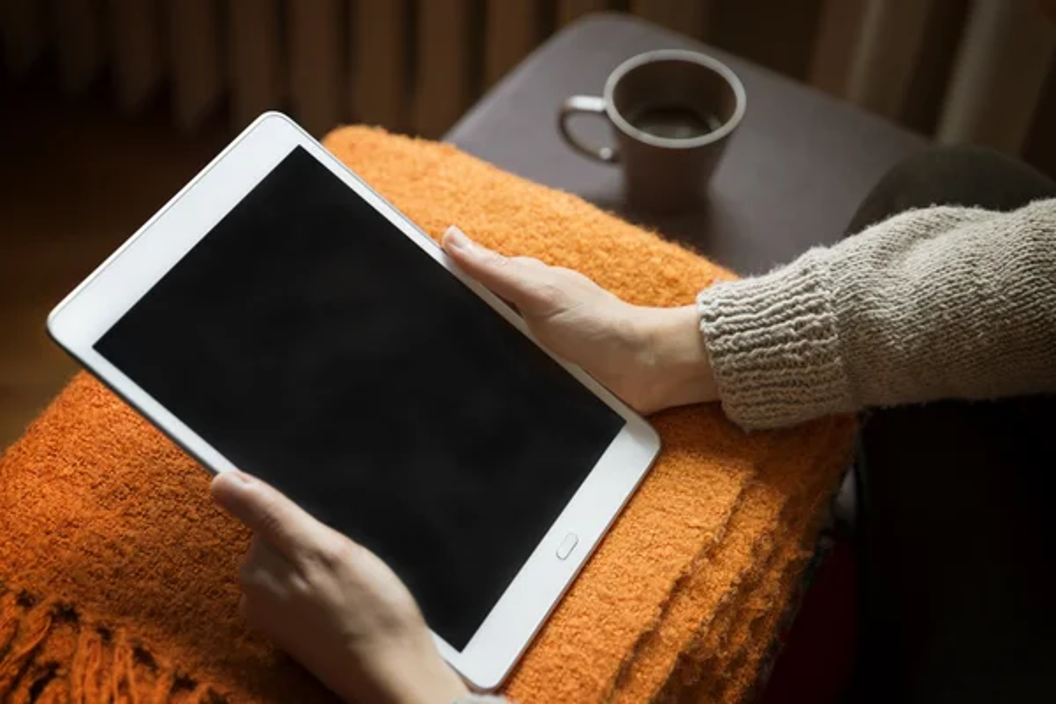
Input: Estimate how far from the lens the coffee mug at pixel 664,125 is.
Options: 36.0 cm | 57.1 cm | 144.0 cm | 90.7 cm
Output: 90.7 cm
Input: From the camera, how far is the tablet at pixel 365,388?
Options: 130.6 cm | 73.5 cm
Output: 73.5 cm
Input: Roughly how far is the coffee mug at pixel 664,125 from the tablet at pixel 365,388 in the actual scene?
Options: 57.9 cm | 26.5 cm
Output: 26.5 cm
Input: What's the z-distance of the spot at pixel 956,586 from the camera?
Options: 36.8 cm | 77.4 cm
Output: 77.4 cm
Input: Compare the depth of the spot at pixel 419,198 and the spot at pixel 571,541. Which is farther?
Options: the spot at pixel 419,198 | the spot at pixel 571,541
Output: the spot at pixel 419,198
Input: At what distance from the camera does the spot at pixel 787,291 appear?
Options: 52.0 cm | 76.7 cm | 166.9 cm | 113.1 cm
Output: 76.7 cm
Input: What is the true 3D distance from the spot at pixel 787,291 to the spot at pixel 956,586?
Options: 10.1 cm | 6.5 cm | 15.8 cm | 4.1 cm
Output: 15.8 cm
